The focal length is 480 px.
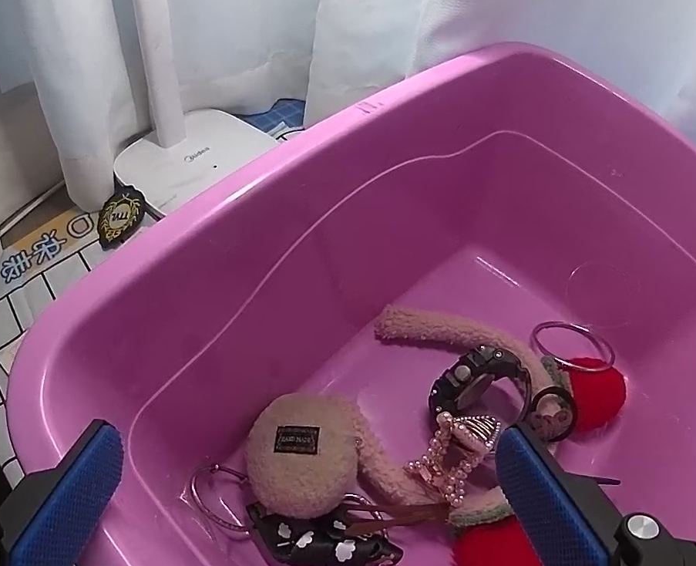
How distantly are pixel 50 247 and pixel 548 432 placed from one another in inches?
16.97

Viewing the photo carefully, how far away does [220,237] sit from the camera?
6.51 inches

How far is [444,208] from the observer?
0.324 metres

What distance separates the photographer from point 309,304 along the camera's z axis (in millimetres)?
252

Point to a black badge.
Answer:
(119, 216)

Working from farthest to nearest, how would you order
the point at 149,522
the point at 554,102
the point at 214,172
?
the point at 214,172 → the point at 554,102 → the point at 149,522

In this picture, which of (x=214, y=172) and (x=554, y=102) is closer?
(x=554, y=102)

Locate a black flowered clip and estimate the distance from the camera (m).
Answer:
(322, 549), 0.230 m

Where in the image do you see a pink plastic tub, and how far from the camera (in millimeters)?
[233, 208], 163 millimeters

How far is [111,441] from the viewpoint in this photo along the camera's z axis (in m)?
0.099

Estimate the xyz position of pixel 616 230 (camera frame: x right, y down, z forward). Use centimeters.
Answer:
(19.6, -3.8, 30.3)

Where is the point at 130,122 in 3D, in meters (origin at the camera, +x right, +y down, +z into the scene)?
(-0.209, -0.158, 0.407)

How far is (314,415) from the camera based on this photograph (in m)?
0.266

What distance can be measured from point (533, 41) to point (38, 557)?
1.146 feet

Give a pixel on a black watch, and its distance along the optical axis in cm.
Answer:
[475,382], 28.2 cm

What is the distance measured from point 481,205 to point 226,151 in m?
0.241

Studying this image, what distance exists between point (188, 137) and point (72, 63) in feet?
0.541

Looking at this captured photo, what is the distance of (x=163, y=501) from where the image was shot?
0.167 metres

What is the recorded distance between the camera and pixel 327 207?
212 millimetres

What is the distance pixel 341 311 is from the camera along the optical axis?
0.952ft

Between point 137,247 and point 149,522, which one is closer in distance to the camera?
point 149,522
